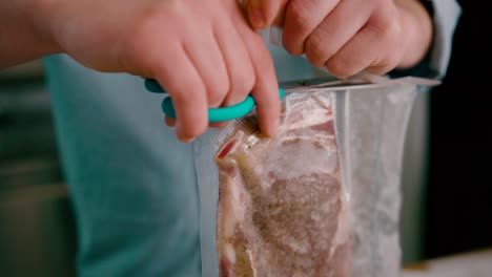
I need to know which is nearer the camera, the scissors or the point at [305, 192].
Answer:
That's the scissors.
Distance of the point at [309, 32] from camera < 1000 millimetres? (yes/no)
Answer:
yes
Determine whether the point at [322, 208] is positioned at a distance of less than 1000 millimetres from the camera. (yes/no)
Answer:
yes
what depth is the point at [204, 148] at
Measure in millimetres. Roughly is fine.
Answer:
It's roughly 526 millimetres from the lens.
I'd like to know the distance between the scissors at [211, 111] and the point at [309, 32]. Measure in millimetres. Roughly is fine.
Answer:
About 110 millimetres apart.
